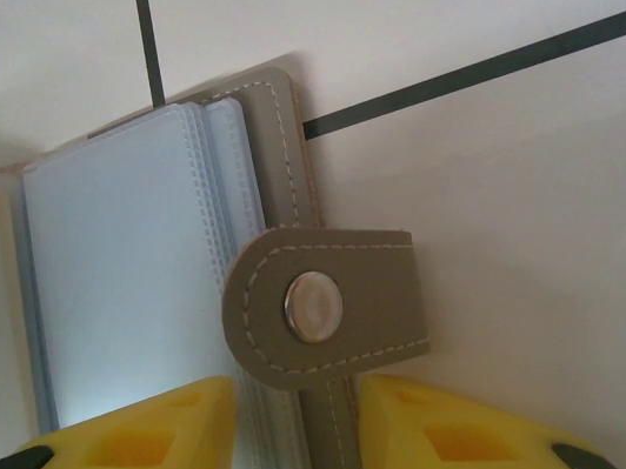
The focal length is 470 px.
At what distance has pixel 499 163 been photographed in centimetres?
8.5

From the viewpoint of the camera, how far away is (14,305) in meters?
0.115

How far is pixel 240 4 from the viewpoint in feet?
0.347

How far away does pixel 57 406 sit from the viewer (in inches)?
4.39

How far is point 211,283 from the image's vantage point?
0.093 metres

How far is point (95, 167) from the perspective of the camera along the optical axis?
0.340ft

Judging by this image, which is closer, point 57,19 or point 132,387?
point 132,387

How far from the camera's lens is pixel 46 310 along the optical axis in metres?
0.112

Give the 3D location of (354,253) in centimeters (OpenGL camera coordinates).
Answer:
(0.6, -0.3, -7.0)

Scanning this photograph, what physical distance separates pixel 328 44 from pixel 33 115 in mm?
93

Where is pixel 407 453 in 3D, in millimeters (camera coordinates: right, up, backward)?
(13, -29, -63)

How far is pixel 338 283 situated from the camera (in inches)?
2.64

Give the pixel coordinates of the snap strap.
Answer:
(319,306)

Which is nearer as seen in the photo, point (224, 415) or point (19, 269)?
point (224, 415)

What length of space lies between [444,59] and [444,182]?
0.077 ft

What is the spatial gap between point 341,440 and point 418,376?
0.064 ft

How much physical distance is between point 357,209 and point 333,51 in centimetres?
3.4

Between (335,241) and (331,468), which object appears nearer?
(335,241)
